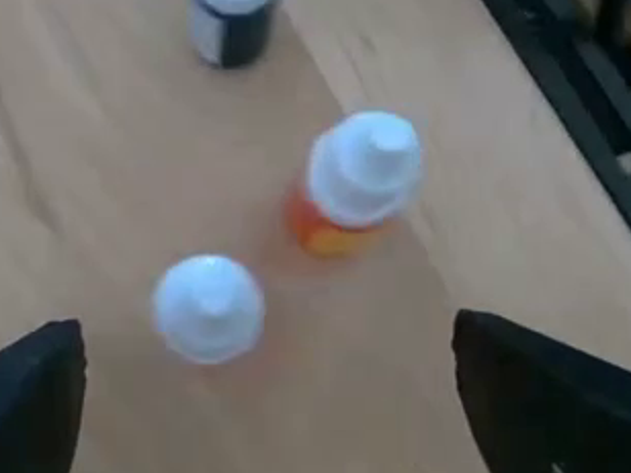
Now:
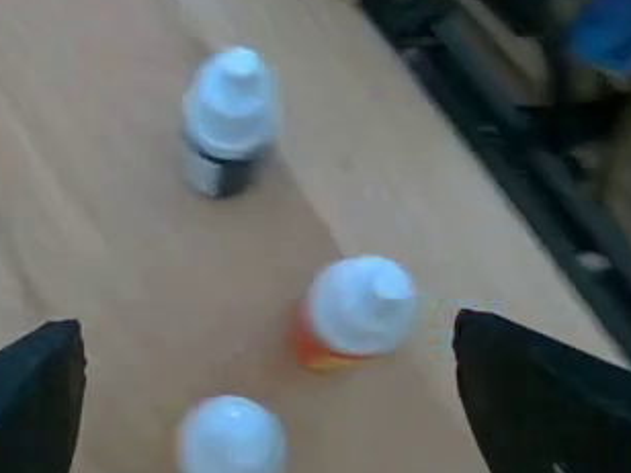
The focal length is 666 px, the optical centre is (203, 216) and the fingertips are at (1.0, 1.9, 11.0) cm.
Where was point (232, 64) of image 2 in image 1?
out of view
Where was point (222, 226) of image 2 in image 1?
[226, 99]
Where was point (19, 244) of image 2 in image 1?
[11, 107]
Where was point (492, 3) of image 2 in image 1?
out of view
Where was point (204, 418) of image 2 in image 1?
[180, 271]
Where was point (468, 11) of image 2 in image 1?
out of view
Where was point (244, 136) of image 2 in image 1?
out of view
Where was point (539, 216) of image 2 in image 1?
[575, 111]
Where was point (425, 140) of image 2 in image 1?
[455, 20]
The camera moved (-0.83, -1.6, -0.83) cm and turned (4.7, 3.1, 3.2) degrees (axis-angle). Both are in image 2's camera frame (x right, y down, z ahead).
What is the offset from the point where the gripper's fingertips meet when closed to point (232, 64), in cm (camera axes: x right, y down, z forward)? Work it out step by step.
In image 1: out of view, so can't triangulate
Depth ≈ 11.8 cm
Right of the camera = (x − centre x) × depth ÷ focal length = (232 − 203) × 11.8 ÷ 666 = 0.5 cm
Down from the camera = (y − centre y) × depth ÷ focal length = (64 − 216) × 11.8 ÷ 666 = -2.7 cm
From the fingertips = (right, down, depth) − fingertips = (0.5, -2.7, 11.8) − (1.0, 1.9, 11.0) = (-0.5, -4.6, 0.8) cm
Is that point where the fingertips would close? no
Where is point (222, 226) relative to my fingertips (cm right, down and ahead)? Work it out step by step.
In image 1: (226, 99)
Lens distortion: small
Corrected for the turn = (226, 99) rotated by (-4.7, -3.1, -3.2) degrees = (185, 155)
Parallax in y = 155 − 226 = -71 px
Pixels from centre = 155 − 216 = -61 px
Depth = (focal length × move down − pixels from centre × move ahead) ÷ parallax = (666 × (-1.6) − (-61) × (-0.83)) ÷ (-71) = (-1065.6 − 50.63) ÷ (-71) = -1116.23 ÷ (-71) = 15.7 cm
Right of the camera = (x − centre x) × depth ÷ focal length = (222 − 203) × 15.7 ÷ 666 = 0.4 cm
Down from the camera = (y − centre y) × depth ÷ focal length = (226 − 216) × 15.7 ÷ 666 = 0.2 cm
From the fingertips = (right, down, depth) − fingertips = (0.4, 0.2, 15.7) − (1.0, 1.9, 11.0) = (-0.6, -1.7, 4.7) cm
Is that point where the fingertips would close? no
